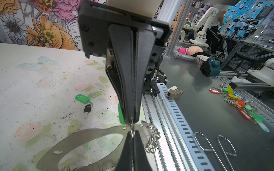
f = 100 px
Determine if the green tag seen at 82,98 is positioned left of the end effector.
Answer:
yes
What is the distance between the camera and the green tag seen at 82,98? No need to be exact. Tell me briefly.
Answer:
0.31 m or so.
